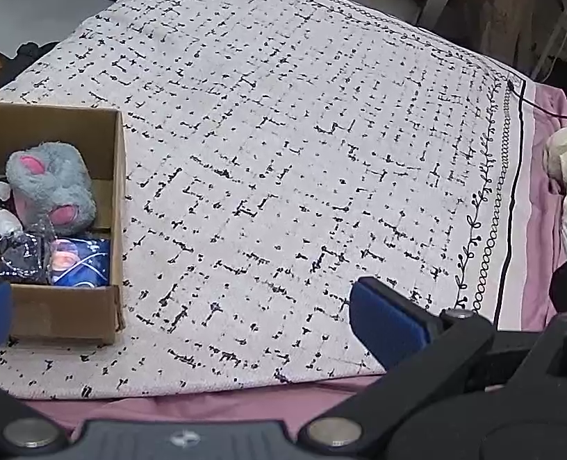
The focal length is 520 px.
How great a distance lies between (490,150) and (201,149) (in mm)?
399

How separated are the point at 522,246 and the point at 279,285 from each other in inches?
12.67

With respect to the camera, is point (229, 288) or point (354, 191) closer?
point (229, 288)

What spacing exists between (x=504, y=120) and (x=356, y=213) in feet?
1.20

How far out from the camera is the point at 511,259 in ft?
1.86

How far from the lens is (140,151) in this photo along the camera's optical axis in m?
0.54

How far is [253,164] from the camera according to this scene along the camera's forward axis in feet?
1.86

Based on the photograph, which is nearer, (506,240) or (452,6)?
(506,240)

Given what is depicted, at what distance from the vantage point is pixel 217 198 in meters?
0.53

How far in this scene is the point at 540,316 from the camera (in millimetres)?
519

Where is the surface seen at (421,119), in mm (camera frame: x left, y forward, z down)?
(-192, 681, -144)

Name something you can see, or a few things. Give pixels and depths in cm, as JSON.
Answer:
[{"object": "bed", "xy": [293, 112], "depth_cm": 63.3}, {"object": "cardboard box", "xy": [22, 223], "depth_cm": 41.3}, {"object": "blue packet", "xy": [85, 261], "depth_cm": 40.4}]

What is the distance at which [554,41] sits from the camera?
1.06m

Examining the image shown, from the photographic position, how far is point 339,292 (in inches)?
18.78

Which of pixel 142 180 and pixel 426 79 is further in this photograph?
pixel 426 79

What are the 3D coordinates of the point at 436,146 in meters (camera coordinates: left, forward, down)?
(-0.200, 0.644, -0.101)

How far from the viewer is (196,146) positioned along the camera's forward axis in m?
0.56

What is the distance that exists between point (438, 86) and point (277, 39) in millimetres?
259
